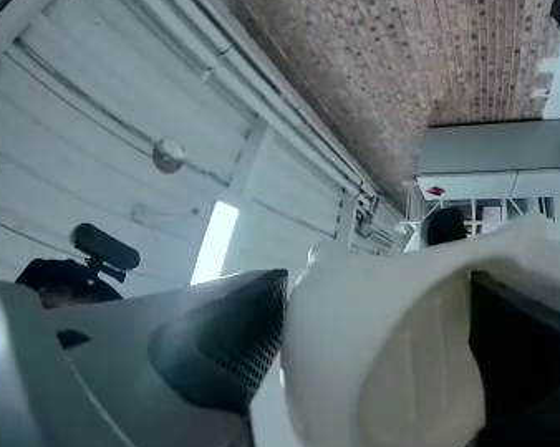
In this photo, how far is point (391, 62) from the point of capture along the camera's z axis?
144.5 cm

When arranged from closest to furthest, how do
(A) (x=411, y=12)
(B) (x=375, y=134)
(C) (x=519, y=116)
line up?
(A) (x=411, y=12) → (C) (x=519, y=116) → (B) (x=375, y=134)

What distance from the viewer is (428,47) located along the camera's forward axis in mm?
1183

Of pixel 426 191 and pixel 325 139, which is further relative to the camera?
pixel 325 139

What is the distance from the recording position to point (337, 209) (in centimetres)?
370.4

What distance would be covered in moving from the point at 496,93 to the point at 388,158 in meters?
1.611

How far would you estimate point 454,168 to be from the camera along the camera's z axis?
177.3 cm

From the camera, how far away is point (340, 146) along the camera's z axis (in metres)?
2.821

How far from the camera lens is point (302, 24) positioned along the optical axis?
141.1 centimetres

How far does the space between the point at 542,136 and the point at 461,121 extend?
780mm

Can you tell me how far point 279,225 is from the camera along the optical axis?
286.3 cm

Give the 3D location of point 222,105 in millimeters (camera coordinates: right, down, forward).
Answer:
(-532, -962, 2059)

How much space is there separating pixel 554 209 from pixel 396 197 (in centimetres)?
247.3

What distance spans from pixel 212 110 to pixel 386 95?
1.488 m

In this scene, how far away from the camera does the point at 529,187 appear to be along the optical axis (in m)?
1.498

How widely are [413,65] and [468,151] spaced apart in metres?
0.959

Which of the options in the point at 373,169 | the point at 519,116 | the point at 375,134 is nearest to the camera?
the point at 519,116

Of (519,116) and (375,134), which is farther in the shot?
(375,134)

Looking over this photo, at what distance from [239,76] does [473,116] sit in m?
2.056

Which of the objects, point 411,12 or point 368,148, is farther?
point 368,148

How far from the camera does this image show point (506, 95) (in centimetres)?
123.8

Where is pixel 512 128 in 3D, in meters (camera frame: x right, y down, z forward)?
(2.000, -0.746, 1.449)

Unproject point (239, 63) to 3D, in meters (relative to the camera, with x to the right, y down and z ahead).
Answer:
(-0.363, -1.109, 1.642)
